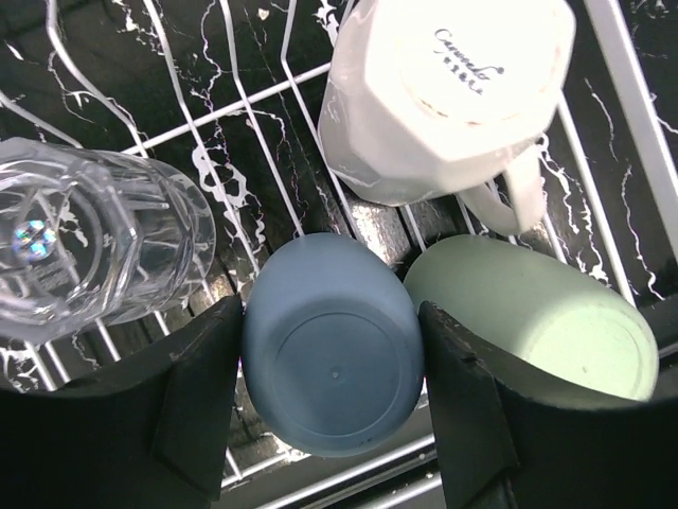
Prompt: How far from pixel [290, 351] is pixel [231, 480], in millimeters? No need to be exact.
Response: 185 millimeters

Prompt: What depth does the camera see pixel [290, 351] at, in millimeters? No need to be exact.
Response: 119 millimeters

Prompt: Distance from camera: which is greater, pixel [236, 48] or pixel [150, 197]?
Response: Pixel [236, 48]

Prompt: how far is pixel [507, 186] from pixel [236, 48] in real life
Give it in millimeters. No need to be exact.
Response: 176 millimeters

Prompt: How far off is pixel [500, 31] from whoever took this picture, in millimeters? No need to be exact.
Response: 114 millimeters

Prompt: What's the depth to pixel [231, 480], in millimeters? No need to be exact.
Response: 256 millimeters

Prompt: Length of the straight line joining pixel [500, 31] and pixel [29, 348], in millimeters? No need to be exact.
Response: 292 millimeters

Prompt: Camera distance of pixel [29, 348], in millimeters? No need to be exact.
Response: 246 millimeters

